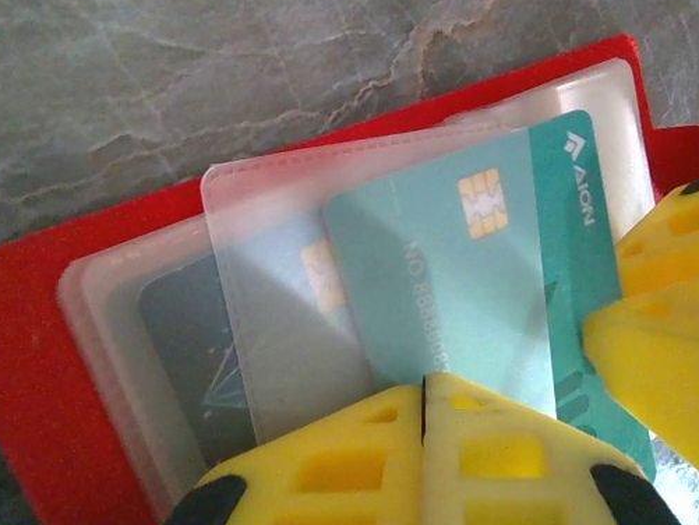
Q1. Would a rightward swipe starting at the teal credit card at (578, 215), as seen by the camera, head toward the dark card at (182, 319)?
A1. no

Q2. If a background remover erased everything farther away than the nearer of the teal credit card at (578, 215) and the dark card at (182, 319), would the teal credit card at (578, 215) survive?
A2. no

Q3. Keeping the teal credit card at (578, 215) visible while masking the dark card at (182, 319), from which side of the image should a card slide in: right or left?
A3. left

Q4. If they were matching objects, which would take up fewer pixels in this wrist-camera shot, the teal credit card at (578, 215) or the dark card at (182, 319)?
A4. the teal credit card

